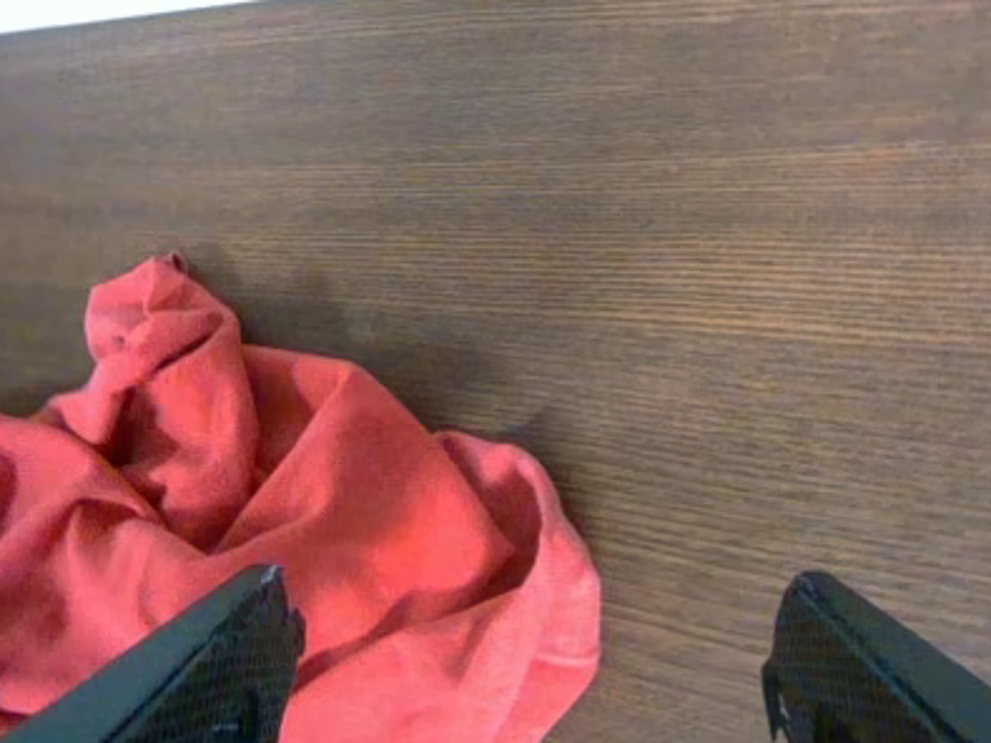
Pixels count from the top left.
**Question:** need to line the fingers up with the red cloth at column 46, row 528, which way, left or right?
A) right B) left
**Answer:** B) left

**Question:** Tool tip moves 220 mm along its heading. Still short of the red cloth at column 46, row 528 afterwards?
A) Yes B) No
**Answer:** B) No

